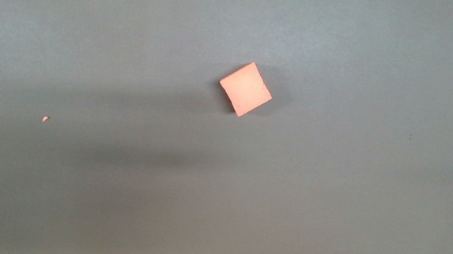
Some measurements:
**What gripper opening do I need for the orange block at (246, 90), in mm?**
The orange block at (246, 90): about 62 mm.

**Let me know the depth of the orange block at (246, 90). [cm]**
Roughly 49.8 cm from the viewpoint.

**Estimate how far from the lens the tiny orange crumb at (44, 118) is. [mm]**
I'd estimate 545 mm.

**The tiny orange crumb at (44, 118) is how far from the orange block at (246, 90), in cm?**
It's about 36.2 cm.

